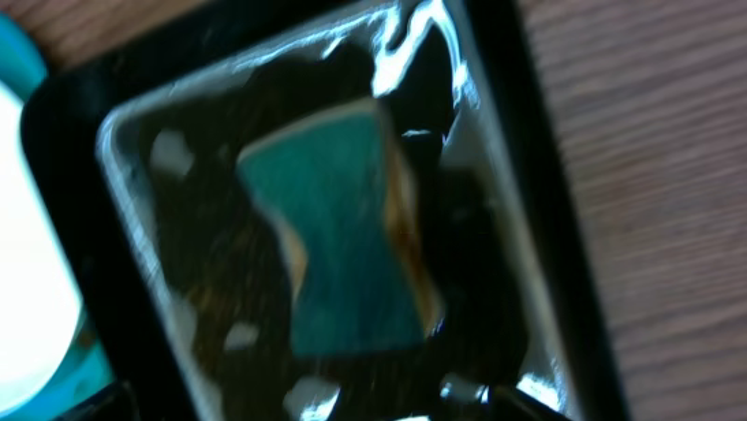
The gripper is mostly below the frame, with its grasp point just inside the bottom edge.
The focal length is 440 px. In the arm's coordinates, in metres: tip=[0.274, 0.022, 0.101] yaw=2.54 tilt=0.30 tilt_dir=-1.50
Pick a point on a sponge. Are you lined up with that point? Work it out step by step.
Sponge: at (342, 234)
Going straight down, the gripper lands at: (349, 294)
Error right in the image ~ -0.003 m
Error up in the image ~ 0.024 m
Image right, in the arm's axes = (cos(yaw), sin(yaw)) = (cos(2.54), sin(2.54)) = (-0.824, 0.566)
Image up, in the arm's axes = (-sin(yaw), cos(yaw)) = (-0.566, -0.824)
Move = error right * image right + error up * image up = -0.003 * (-0.824, 0.566) + 0.024 * (-0.566, -0.824) = (-0.011, -0.021) m
Goal = tip + move = (0.274, 0.022) + (-0.011, -0.021) = (0.263, 0.001) m
Length of the move = sqrt((-0.011)**2 + (-0.021)**2) = 0.024 m
Lined up (within 0.02 m)? 0.024 >= 0.02, so no
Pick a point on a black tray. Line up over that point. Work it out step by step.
Black tray: at (62, 151)
Going straight down, the gripper lands at: (349, 294)
Error right in the image ~ -0.125 m
Error up in the image ~ 0.055 m
Image right, in the arm's axes = (cos(yaw), sin(yaw)) = (cos(2.54), sin(2.54)) = (-0.824, 0.566)
Image up, in the arm's axes = (-sin(yaw), cos(yaw)) = (-0.566, -0.824)
Move = error right * image right + error up * image up = -0.125 * (-0.824, 0.566) + 0.055 * (-0.566, -0.824) = (0.072, -0.116) m
Goal = tip + move = (0.274, 0.022) + (0.072, -0.116) = (0.346, -0.094) m
Length of the move = sqrt(0.072**2 + (-0.116)**2) = 0.137 m
Lined up before the move (within 0.02 m)? 0.137 >= 0.02, so no
